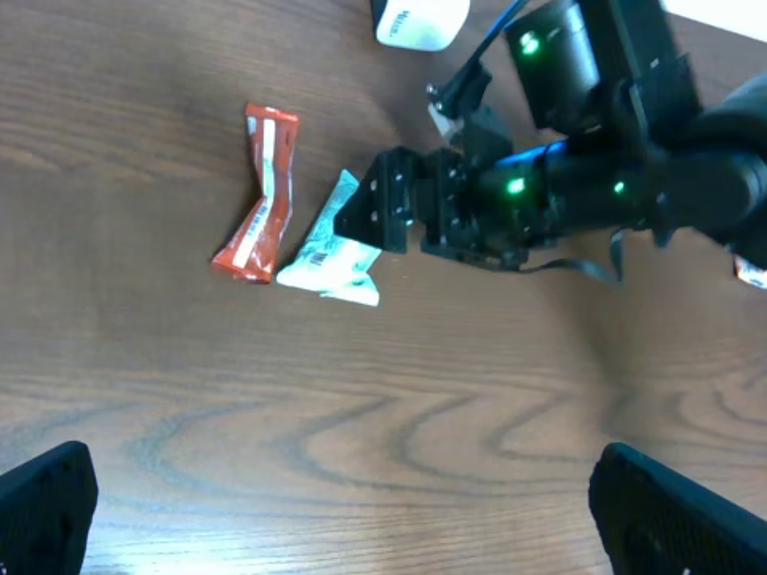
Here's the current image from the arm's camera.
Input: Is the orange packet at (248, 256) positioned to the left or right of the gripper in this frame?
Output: left
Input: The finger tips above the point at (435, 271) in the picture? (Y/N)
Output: N
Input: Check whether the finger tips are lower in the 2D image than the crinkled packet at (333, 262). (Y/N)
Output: Y
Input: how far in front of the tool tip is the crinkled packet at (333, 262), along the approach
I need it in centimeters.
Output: about 32.6 cm
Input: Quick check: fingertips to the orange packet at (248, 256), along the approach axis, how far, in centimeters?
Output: about 32.8 cm
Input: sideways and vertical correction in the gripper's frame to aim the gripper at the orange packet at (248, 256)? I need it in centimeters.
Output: left: 7.9 cm, down: 9.4 cm
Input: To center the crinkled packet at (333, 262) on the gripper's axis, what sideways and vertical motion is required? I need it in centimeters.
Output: left: 0.9 cm, down: 9.9 cm
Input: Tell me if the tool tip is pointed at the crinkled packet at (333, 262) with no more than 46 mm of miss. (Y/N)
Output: N
